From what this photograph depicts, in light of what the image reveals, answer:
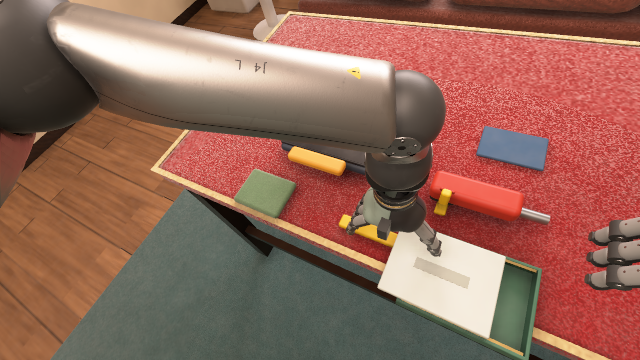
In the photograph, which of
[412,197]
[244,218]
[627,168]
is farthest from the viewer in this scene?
[244,218]

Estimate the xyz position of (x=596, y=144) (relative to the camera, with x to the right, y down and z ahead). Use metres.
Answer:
(0.587, -0.075, 0.616)

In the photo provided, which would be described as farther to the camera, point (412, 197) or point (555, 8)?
point (555, 8)

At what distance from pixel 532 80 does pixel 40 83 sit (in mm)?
927

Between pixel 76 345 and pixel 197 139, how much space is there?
132.0 centimetres

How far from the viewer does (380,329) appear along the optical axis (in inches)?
46.51

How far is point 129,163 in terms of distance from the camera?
2.010 meters

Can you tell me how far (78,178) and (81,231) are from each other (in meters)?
0.476

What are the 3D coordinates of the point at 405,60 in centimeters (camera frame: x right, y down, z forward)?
(25.6, -35.8, 86.9)

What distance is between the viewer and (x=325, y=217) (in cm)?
64.5

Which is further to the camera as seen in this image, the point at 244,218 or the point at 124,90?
the point at 244,218

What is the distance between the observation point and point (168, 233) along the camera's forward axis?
1.624 metres

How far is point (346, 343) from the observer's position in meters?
1.178

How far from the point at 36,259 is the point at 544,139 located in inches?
98.15

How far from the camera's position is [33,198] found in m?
2.006

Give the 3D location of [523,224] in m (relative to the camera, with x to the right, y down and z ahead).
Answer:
(0.391, 0.086, 0.558)

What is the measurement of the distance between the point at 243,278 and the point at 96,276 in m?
0.868

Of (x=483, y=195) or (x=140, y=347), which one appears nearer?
(x=483, y=195)

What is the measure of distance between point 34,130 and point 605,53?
1.107 meters

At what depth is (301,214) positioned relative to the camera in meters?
0.660

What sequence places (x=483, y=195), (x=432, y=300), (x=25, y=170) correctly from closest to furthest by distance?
(x=432, y=300) → (x=483, y=195) → (x=25, y=170)

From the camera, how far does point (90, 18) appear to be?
0.172 m

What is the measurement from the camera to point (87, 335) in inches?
55.13
